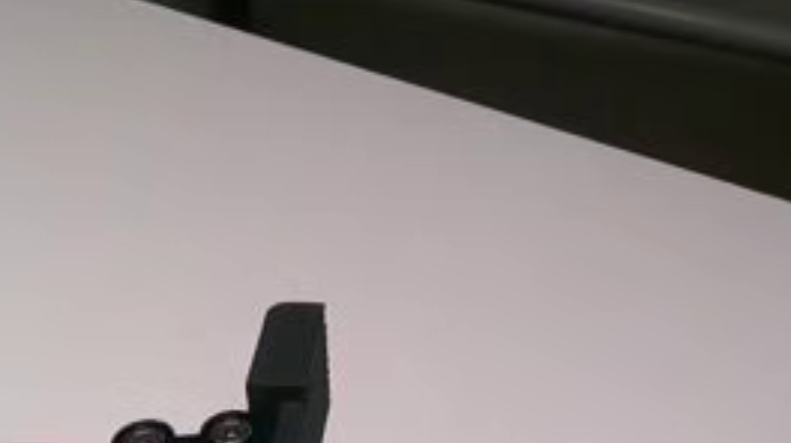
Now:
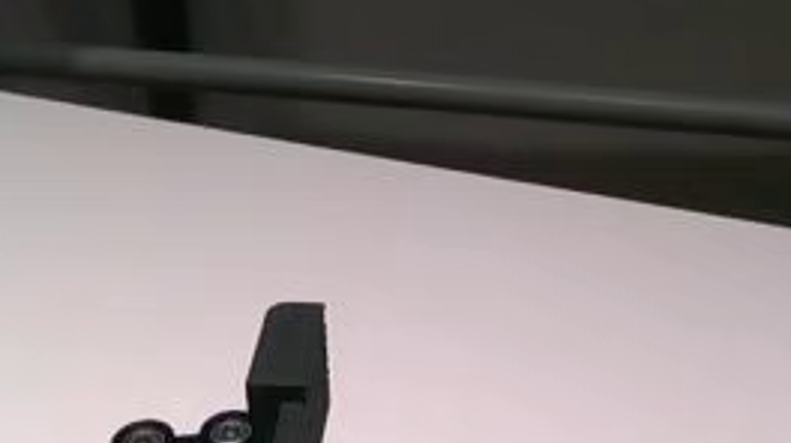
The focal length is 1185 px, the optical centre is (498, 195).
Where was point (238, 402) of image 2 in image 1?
[394, 393]
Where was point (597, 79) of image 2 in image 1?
out of view
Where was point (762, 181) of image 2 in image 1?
out of view
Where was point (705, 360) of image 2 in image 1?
out of view
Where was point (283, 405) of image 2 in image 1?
on the gripper
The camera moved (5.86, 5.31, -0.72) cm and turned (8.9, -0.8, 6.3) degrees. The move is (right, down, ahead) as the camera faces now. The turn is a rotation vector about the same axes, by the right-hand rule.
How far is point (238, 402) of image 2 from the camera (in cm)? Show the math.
Same point in image 1: (394, 393)
Lens distortion: small
With the camera's turn undone = (394, 393) rotated by (-8.9, 0.8, -6.3) degrees = (440, 598)
Disparity in x = 440 - 238 = 202 px
Pixels from centre = 440 - 498 = -58 px
Depth = (focal length * move right - pixels from centre * move ahead) / disparity = (1185 * 5.86 - (-58) * (-0.72)) / 202 = (6944.1 - 41.76) / 202 = 6902.34 / 202 = 34.2 cm
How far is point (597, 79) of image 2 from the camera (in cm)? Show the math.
Same point in image 1: out of view, so can't triangulate
Depth: about 92.7 cm
